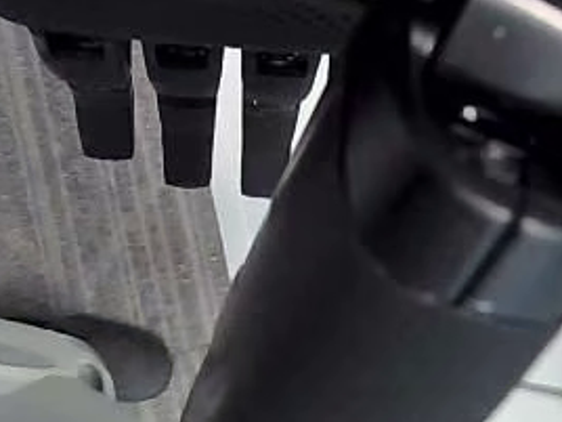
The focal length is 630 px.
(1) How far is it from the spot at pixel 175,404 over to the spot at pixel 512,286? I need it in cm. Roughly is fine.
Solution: 60 centimetres
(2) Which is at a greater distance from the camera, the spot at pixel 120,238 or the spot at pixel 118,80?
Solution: the spot at pixel 120,238
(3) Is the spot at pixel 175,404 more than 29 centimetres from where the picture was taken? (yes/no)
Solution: yes
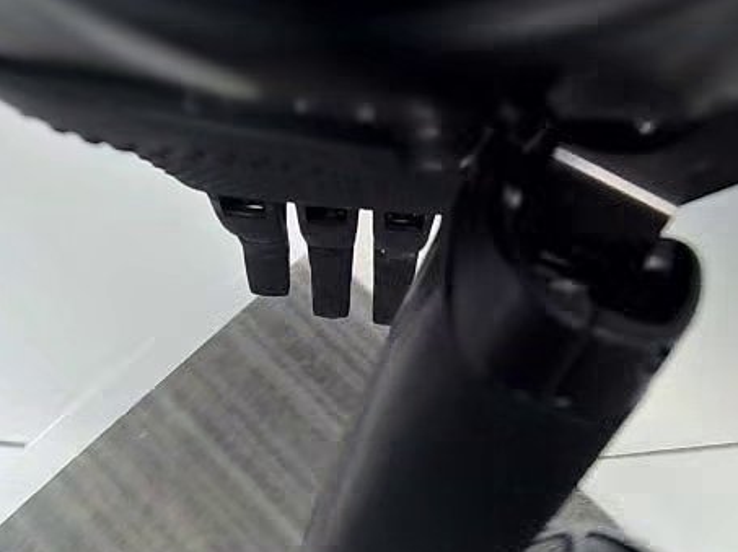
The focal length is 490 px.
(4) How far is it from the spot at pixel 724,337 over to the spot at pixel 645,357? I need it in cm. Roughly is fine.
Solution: 25 centimetres
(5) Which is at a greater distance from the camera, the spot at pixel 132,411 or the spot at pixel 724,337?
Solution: the spot at pixel 132,411
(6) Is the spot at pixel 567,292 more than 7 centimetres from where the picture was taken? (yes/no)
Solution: no
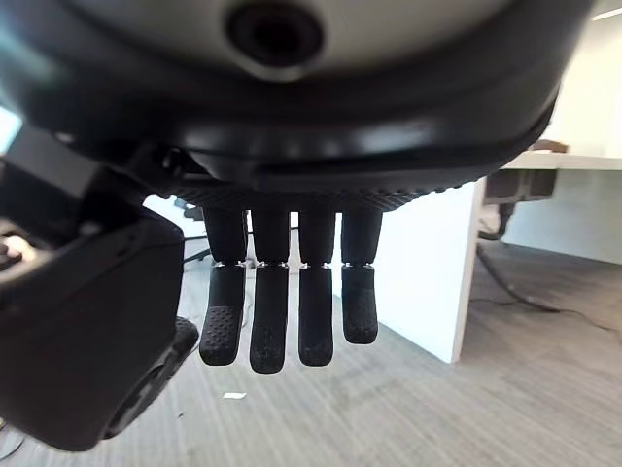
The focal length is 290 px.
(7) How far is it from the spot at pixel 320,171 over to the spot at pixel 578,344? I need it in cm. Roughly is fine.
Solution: 143 centimetres
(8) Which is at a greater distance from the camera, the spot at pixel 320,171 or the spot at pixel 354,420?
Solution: the spot at pixel 354,420
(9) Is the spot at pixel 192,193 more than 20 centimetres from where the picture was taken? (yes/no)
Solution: no
